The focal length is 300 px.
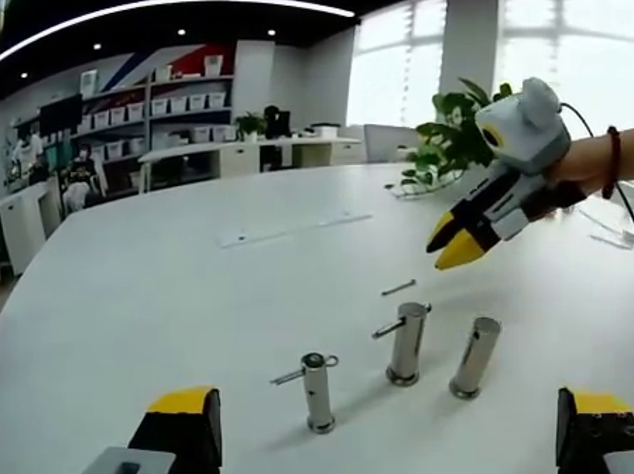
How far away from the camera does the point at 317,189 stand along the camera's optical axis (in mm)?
805

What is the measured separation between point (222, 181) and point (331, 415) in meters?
0.913

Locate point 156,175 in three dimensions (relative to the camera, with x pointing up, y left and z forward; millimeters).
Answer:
(812, 2126, 3444)

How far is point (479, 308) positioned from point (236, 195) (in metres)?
0.651

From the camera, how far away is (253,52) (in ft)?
15.373

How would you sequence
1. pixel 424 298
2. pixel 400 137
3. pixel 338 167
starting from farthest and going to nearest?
pixel 400 137 > pixel 338 167 > pixel 424 298

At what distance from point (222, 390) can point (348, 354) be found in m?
0.108

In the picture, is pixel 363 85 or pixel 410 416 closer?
pixel 410 416

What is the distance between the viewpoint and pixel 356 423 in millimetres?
171

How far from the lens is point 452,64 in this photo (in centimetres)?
249.7

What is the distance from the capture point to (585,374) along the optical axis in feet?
0.548

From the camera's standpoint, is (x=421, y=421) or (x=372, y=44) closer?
(x=421, y=421)

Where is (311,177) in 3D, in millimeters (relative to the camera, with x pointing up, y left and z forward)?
(202, 23, 1005)

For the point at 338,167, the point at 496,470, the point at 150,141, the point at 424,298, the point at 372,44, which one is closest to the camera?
the point at 496,470

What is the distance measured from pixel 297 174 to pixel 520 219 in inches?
35.57

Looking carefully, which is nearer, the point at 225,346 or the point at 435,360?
the point at 435,360

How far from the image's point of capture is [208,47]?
4.364 metres

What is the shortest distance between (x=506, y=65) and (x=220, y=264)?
2873 mm

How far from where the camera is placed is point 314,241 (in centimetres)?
46.7

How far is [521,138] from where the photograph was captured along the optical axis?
0.192 meters

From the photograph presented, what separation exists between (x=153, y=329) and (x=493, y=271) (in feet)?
1.419

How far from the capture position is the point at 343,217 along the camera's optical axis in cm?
57.9

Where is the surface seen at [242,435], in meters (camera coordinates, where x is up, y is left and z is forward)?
(-0.127, 0.057, 0.163)
